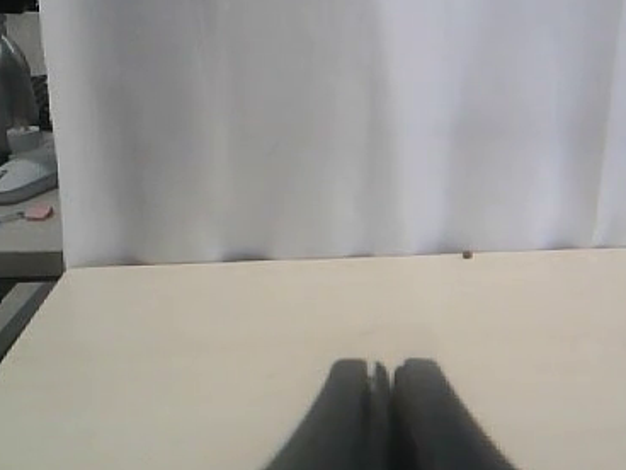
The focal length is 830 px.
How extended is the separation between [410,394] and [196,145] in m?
0.56

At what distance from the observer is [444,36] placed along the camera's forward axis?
1.981 feet

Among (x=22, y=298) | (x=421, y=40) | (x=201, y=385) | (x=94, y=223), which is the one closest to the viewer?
(x=201, y=385)

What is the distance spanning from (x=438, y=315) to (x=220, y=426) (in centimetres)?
17.9

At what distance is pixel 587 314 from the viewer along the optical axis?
577 millimetres

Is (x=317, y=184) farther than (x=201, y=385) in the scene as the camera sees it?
Yes

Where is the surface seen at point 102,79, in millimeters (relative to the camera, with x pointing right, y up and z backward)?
(-150, 112, -625)

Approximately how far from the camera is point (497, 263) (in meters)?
0.66

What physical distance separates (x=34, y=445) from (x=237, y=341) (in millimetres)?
142

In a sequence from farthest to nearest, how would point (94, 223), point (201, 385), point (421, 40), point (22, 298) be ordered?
point (22, 298) → point (94, 223) → point (421, 40) → point (201, 385)

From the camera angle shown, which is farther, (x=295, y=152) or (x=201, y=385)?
(x=295, y=152)

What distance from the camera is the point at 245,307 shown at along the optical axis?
0.61 m

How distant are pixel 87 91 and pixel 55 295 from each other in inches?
6.05

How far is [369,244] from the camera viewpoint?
67.4cm

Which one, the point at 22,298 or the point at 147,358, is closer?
the point at 147,358

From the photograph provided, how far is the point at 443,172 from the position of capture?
2.121ft

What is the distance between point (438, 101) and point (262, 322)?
8.23 inches

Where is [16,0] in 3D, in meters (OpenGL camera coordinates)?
(-0.281, 0.224, -0.841)

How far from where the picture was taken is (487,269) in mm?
647

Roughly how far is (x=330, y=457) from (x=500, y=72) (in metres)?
0.56

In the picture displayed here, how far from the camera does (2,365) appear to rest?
566 millimetres

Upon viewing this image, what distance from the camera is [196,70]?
0.62 m

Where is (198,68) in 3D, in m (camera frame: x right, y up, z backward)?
(-0.082, 0.120, -0.619)
